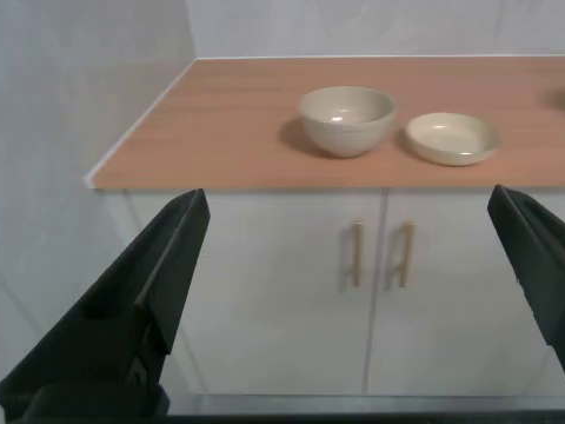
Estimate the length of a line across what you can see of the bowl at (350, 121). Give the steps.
Real span ≈ 11.6 cm
Opposite edges: (303, 121), (391, 121)
Apparent span = 391 - 303 = 88 px
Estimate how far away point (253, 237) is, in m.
0.590
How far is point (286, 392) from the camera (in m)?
0.942
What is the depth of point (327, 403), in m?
1.010
